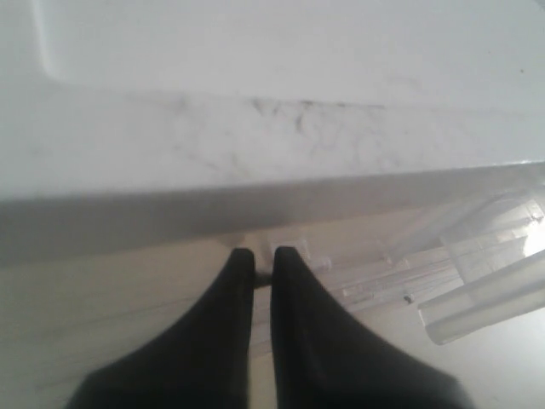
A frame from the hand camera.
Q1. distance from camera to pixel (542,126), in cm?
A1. around 13.7 cm

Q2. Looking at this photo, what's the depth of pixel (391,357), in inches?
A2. around 2.5 in

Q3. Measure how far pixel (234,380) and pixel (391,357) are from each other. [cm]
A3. around 2.5 cm

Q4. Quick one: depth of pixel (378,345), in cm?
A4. around 6.8 cm

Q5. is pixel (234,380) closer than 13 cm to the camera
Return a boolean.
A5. true

